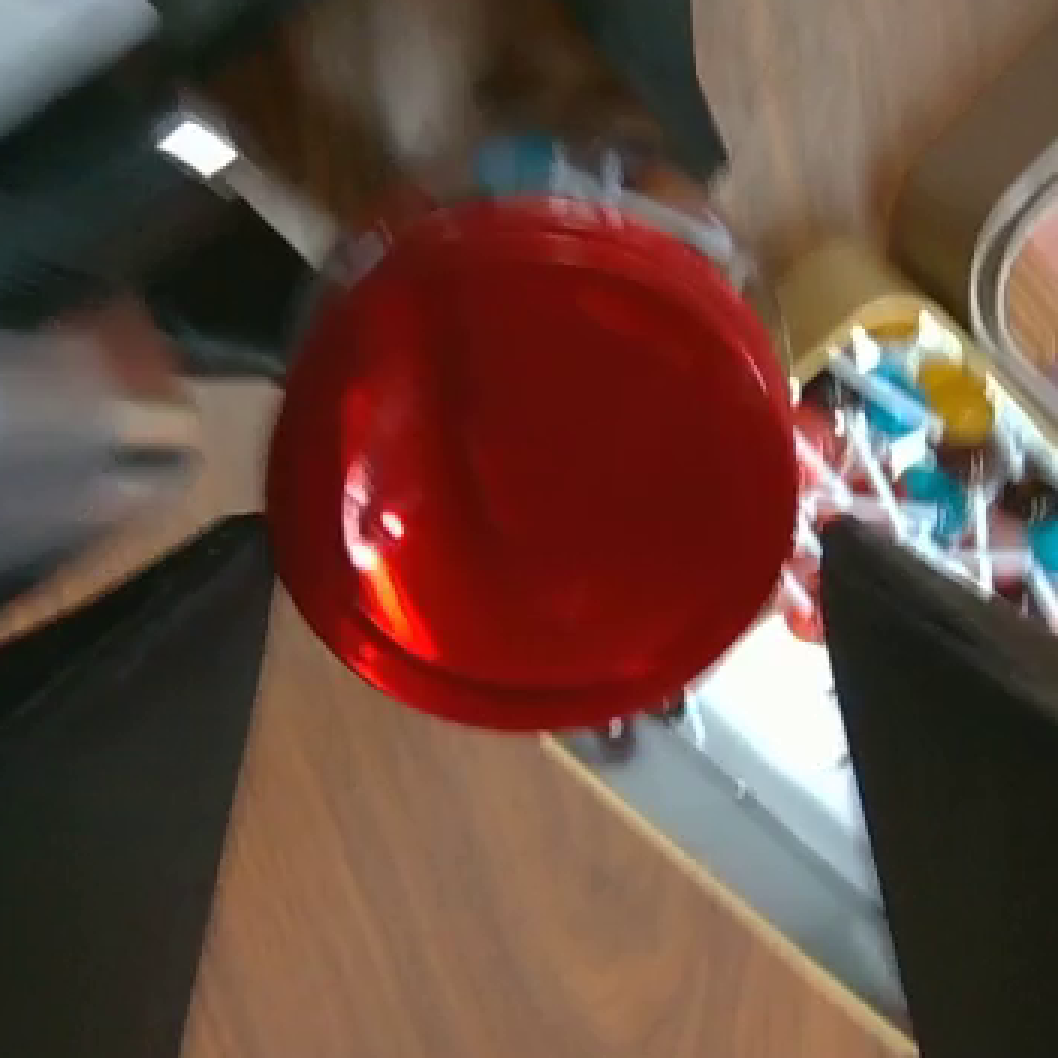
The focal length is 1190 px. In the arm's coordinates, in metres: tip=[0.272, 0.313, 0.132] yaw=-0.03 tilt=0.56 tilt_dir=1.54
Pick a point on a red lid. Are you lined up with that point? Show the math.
Red lid: at (532, 480)
Where the gripper would land: (540, 538)
Offset right in the picture ≈ -0.001 m
Offset up in the picture ≈ 0.014 m
Picture right, in the arm's axes = (cos(yaw), sin(yaw)) = (cos(-0.03), sin(-0.03)) = (1.000, -0.030)
Picture up, in the arm's axes = (-sin(yaw), cos(yaw)) = (0.030, 1.000)
Move = offset right * picture right + offset up * picture up = -0.001 * (1.000, -0.030) + 0.014 * (0.030, 1.000) = (-0.001, 0.014) m
Goal = tip + move = (0.272, 0.313) + (-0.001, 0.014) = (0.271, 0.327) m
Length of the move = sqrt((-0.001)^2 + 0.014^2) = 0.014 m
Lined up (within 0.02 m)? 0.014 < 0.02, so yes
